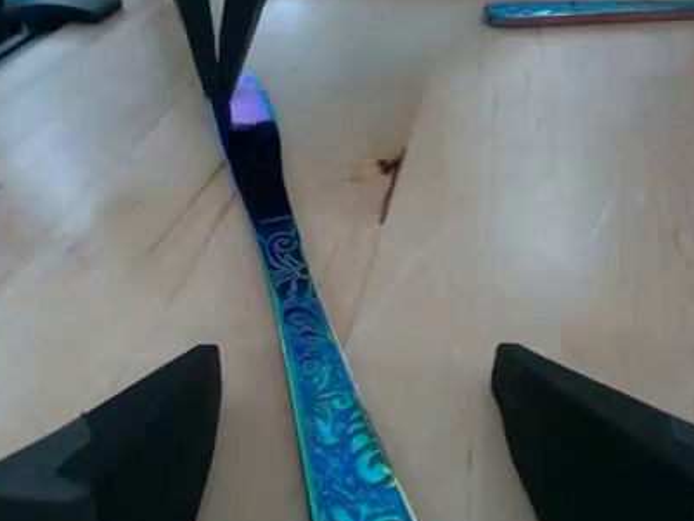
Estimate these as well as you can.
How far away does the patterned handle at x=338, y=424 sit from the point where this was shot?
9.2 centimeters
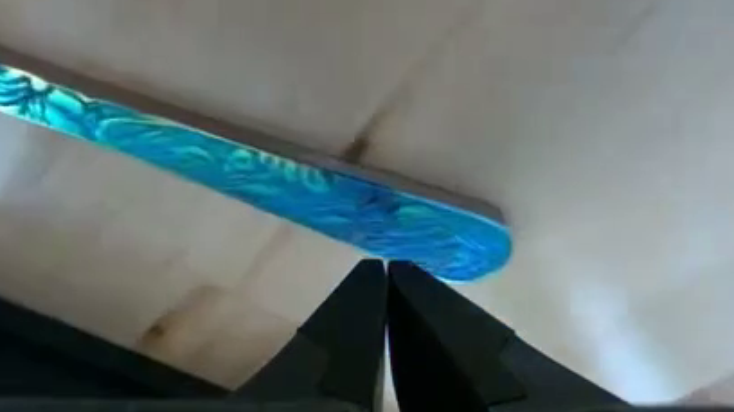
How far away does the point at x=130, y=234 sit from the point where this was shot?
12.1 centimeters
